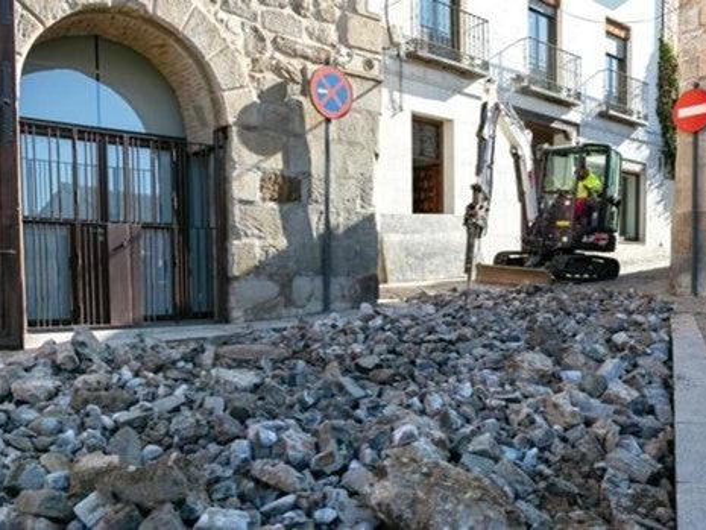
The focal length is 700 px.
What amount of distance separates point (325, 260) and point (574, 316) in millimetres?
2472

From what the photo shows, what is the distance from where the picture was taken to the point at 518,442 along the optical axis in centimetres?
295

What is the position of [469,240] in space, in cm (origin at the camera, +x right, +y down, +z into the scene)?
(174, -36, 1037)

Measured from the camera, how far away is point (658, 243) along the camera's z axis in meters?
19.1

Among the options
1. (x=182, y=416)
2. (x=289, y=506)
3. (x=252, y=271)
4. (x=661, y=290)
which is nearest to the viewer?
(x=289, y=506)

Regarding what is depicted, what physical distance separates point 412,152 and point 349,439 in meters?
10.7

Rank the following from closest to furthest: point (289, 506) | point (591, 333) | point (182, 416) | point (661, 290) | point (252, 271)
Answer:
point (289, 506), point (182, 416), point (591, 333), point (252, 271), point (661, 290)

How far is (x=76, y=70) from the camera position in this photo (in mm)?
6113

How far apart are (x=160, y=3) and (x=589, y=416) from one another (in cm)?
481

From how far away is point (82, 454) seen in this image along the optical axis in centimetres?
282

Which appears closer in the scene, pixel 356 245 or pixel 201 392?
pixel 201 392

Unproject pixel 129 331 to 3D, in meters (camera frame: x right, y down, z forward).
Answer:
(-1.85, 0.55, 5.90)

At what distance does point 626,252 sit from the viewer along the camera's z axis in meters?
17.7

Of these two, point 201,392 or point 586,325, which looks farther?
point 586,325

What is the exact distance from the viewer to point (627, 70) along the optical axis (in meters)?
18.1

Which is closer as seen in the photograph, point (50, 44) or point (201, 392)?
point (201, 392)

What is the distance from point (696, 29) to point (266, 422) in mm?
7682

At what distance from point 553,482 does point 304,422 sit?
1159 mm

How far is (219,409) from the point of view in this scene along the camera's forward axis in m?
3.28

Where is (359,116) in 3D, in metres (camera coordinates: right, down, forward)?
(0.07, -1.57, 7.41)

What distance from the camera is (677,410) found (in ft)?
10.0

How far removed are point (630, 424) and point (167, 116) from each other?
513cm

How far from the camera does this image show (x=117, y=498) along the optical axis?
229 centimetres
